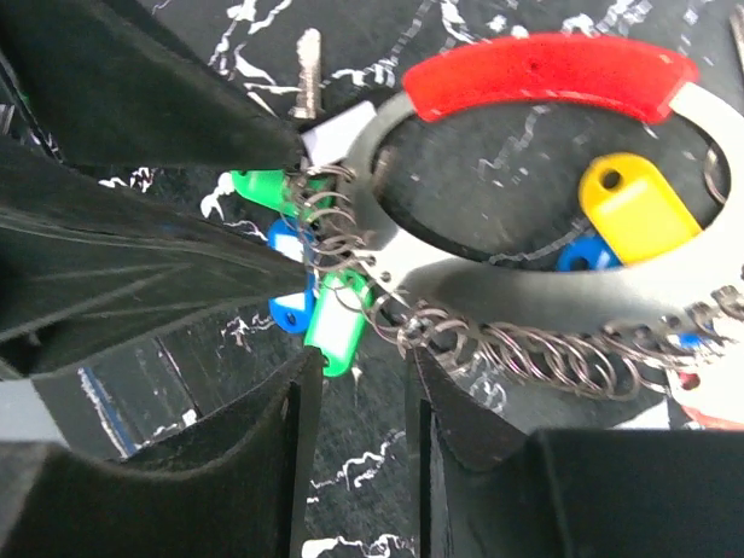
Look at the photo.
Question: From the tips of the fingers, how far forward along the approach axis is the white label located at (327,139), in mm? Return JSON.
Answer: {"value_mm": 83}

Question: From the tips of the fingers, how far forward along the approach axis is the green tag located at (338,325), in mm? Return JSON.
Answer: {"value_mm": 42}

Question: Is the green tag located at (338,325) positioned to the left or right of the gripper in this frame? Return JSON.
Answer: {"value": "left"}

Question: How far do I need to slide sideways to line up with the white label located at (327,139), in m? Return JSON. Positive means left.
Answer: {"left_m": 0.013}

